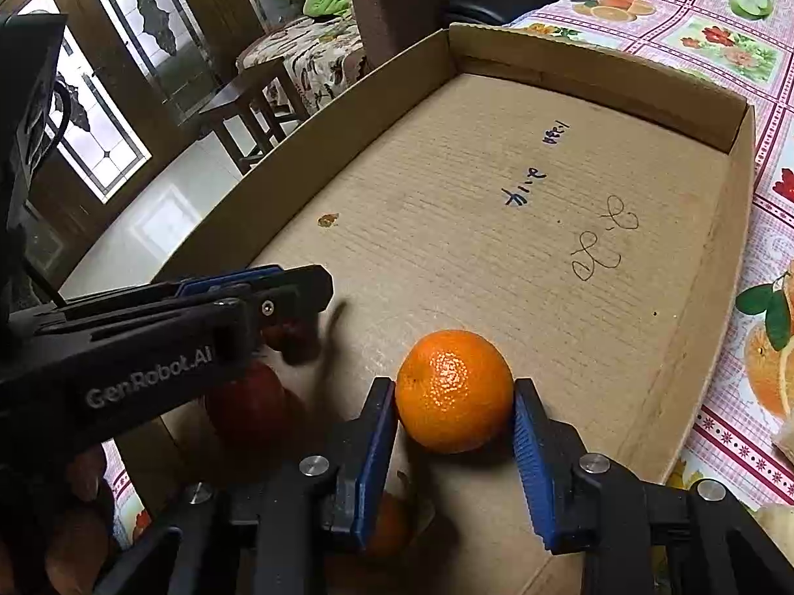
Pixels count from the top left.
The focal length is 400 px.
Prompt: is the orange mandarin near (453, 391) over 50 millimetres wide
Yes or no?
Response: No.

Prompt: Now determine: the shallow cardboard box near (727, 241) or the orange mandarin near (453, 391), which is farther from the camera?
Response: The shallow cardboard box.

